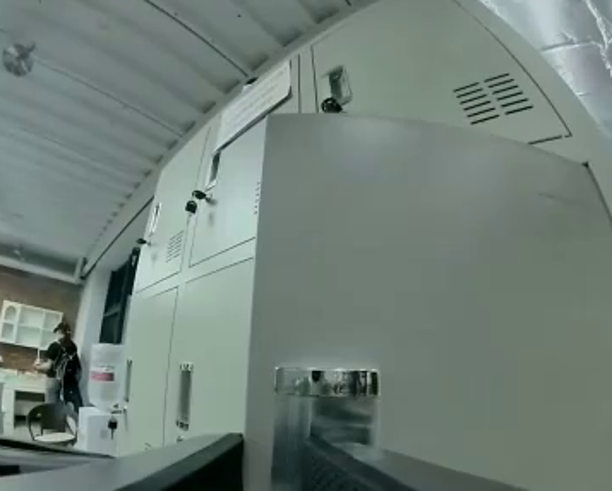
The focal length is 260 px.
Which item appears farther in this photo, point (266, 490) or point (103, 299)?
point (103, 299)

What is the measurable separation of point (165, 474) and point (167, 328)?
0.455 meters

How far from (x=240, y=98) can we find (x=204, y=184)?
0.245m

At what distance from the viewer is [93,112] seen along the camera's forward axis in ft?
5.341

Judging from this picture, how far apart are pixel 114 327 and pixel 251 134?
382.2 cm

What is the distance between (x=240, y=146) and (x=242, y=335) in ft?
1.218

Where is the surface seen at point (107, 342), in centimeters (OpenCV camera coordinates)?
(-295.1, 129.9, 298.8)

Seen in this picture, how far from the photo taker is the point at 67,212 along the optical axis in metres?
2.653

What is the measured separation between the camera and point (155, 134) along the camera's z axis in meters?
1.972

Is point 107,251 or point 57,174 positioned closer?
point 57,174

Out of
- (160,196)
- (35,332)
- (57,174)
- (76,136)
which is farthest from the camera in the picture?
(35,332)

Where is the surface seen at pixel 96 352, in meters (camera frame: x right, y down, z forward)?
(-1.499, 0.694, 1.390)

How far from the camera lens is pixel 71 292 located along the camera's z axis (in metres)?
3.575

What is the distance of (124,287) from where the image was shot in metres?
3.170

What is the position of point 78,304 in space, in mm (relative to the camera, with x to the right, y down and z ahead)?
(-4131, 851, 3598)

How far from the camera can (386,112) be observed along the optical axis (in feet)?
1.030

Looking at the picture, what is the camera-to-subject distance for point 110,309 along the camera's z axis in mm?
3253

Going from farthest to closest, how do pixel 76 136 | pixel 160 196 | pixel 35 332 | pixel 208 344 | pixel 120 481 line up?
1. pixel 35 332
2. pixel 76 136
3. pixel 160 196
4. pixel 208 344
5. pixel 120 481

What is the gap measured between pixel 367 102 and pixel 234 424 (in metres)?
0.448

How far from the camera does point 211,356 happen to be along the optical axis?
1.078 ft

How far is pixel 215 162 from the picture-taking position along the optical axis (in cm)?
55.7

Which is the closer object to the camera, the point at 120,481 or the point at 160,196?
the point at 120,481

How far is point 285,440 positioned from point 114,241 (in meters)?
3.799
